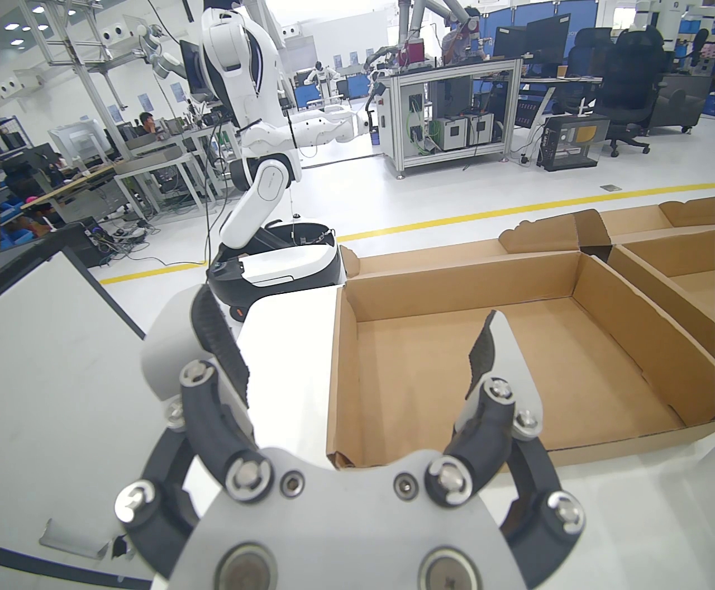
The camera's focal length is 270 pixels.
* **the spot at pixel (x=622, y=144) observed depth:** 273 centimetres.
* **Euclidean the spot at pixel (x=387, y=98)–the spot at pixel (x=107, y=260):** 327 centimetres.
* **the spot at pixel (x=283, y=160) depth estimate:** 117 centimetres.
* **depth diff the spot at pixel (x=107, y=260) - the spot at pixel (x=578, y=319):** 229 centimetres.
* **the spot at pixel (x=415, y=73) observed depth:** 234 centimetres.
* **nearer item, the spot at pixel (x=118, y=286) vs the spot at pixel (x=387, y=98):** The spot at pixel (x=118, y=286).
